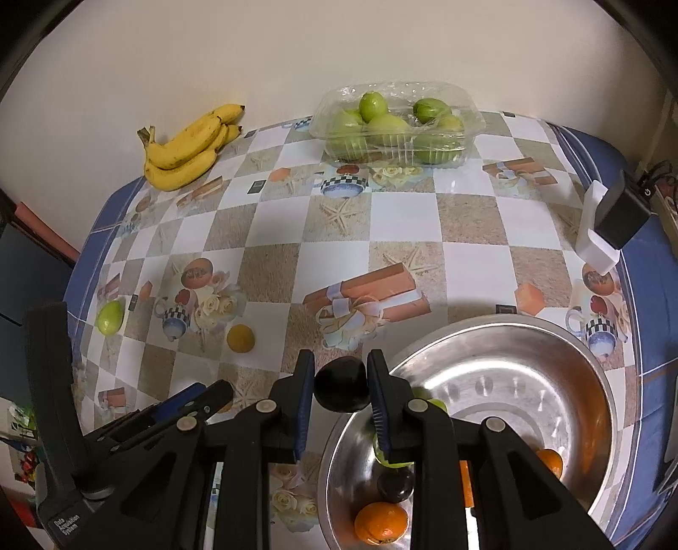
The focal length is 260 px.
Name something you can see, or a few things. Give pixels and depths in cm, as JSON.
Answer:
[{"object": "steel bowl", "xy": [530, 334], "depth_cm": 14.4}]

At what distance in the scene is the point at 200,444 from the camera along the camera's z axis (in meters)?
0.061

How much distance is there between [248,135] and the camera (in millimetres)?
380

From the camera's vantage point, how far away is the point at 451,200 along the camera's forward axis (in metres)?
0.231

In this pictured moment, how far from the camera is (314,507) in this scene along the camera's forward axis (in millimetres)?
152

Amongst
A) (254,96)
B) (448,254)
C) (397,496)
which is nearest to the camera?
(397,496)

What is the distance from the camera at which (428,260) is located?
0.698ft

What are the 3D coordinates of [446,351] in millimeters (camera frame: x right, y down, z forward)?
(73, 41, 161)

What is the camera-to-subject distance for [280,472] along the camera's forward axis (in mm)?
171

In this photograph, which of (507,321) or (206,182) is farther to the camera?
(206,182)

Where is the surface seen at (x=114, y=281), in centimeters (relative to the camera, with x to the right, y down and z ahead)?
(-38.6, -1.5, 32.5)

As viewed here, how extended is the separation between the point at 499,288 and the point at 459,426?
6.27 inches

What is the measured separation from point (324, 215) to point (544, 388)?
258 mm

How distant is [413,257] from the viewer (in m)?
0.217

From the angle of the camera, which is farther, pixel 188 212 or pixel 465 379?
pixel 188 212

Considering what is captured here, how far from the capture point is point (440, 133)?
204 millimetres

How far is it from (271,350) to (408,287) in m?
0.128

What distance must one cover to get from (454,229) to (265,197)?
0.214 metres
